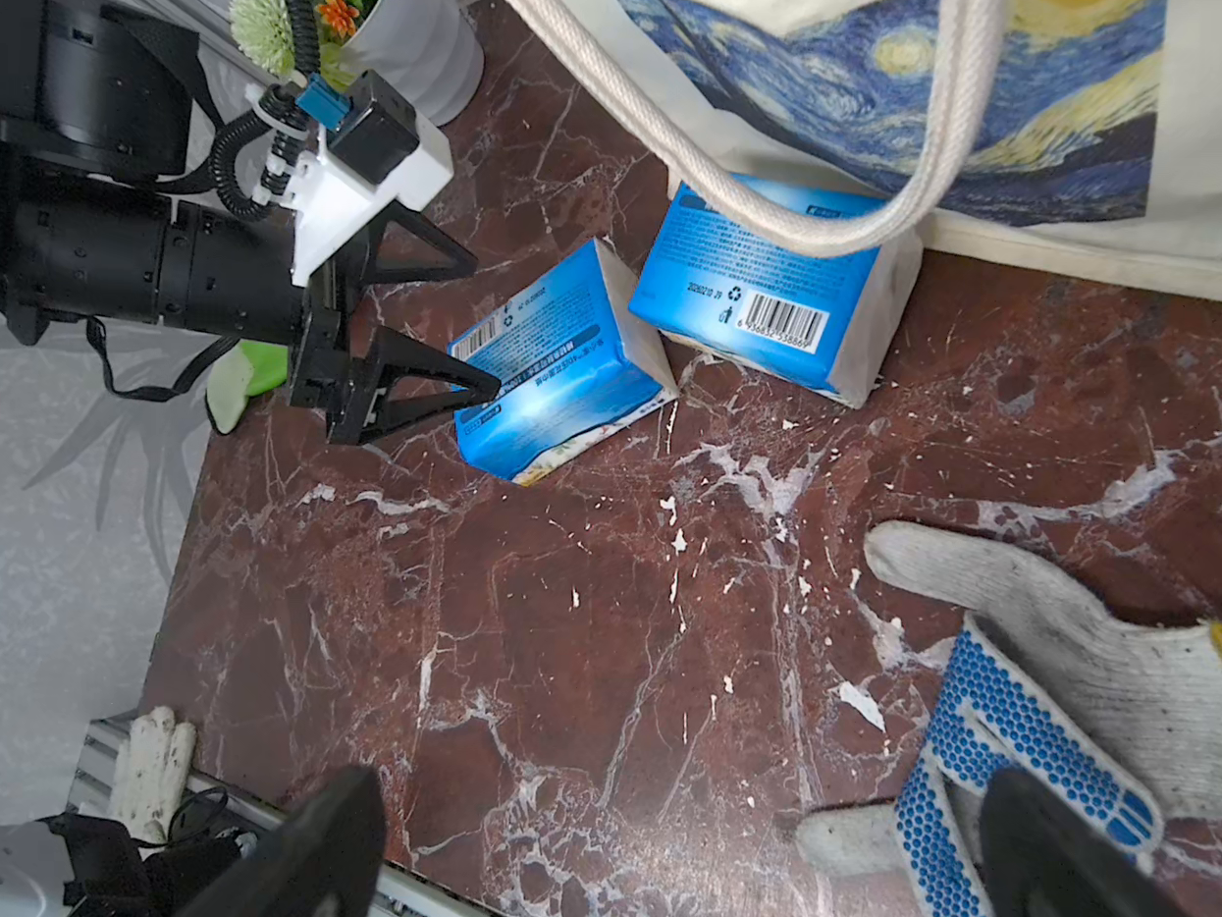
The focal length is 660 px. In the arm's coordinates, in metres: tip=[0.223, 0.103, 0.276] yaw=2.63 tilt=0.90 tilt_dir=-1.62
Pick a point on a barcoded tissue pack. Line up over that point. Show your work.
Barcoded tissue pack: pixel (576, 357)
Spot straight below the gripper: (949, 697)
Offset right in the image ≈ -0.180 m
Offset up in the image ≈ 0.171 m
Image right, in the arm's axes = (cos(yaw), sin(yaw)) = (cos(2.63), sin(2.63)) = (-0.872, 0.490)
Image up, in the arm's axes = (-sin(yaw), cos(yaw)) = (-0.490, -0.872)
Move = offset right × image right + offset up × image up = -0.180 × (-0.872, 0.490) + 0.171 × (-0.490, -0.872) = (0.073, -0.237) m
Goal = tip + move = (0.223, 0.103) + (0.073, -0.237) = (0.296, -0.134) m
Length of the move = √(0.073² + (-0.237)²) = 0.248 m
Lined up before the move (within 0.02 m)? 0.248 ≥ 0.02, so no
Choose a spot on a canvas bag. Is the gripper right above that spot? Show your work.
Canvas bag: pixel (1152, 108)
Spot straight below the gripper: (949, 697)
Offset right in the image ≈ 0.099 m
Offset up in the image ≈ 0.171 m
Image right, in the arm's axes = (cos(yaw), sin(yaw)) = (cos(2.63), sin(2.63)) = (-0.872, 0.490)
Image up, in the arm's axes = (-sin(yaw), cos(yaw)) = (-0.490, -0.872)
Move = offset right × image right + offset up × image up = 0.099 × (-0.872, 0.490) + 0.171 × (-0.490, -0.872) = (-0.170, -0.101) m
Goal = tip + move = (0.223, 0.103) + (-0.170, -0.101) = (0.053, 0.002) m
Length of the move = √((-0.170)² + (-0.101)²) = 0.198 m
Lined up (within 0.02 m)? 0.198 ≥ 0.02, so no
